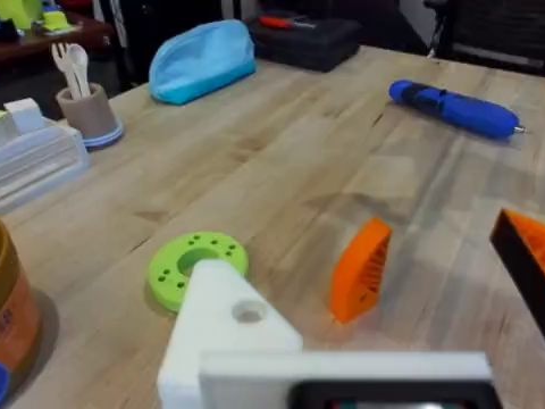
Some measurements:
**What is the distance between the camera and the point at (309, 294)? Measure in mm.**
368 mm.

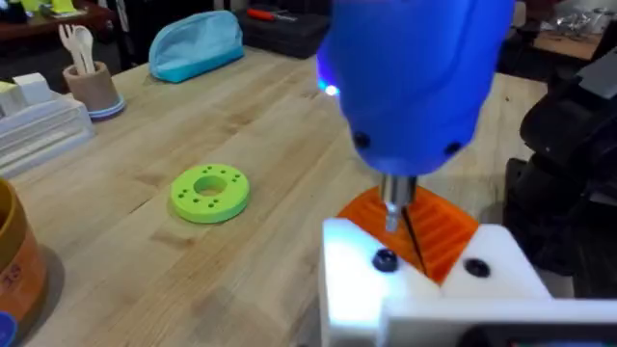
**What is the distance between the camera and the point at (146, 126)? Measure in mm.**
534 mm.

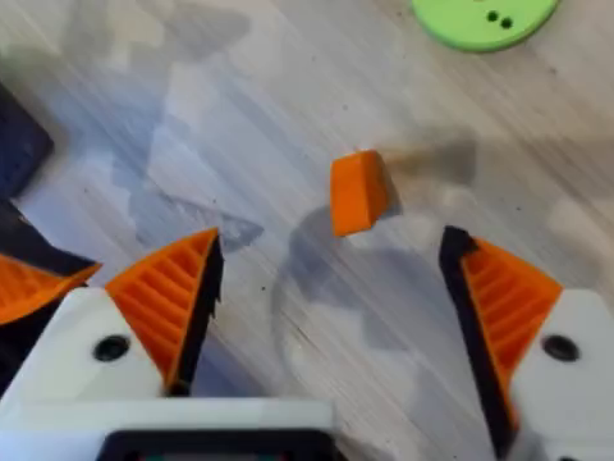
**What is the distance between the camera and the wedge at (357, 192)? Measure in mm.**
238 mm.

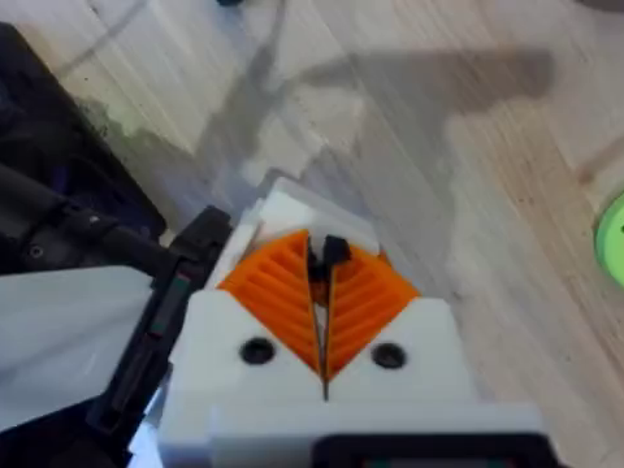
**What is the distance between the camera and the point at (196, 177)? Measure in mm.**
383 mm.

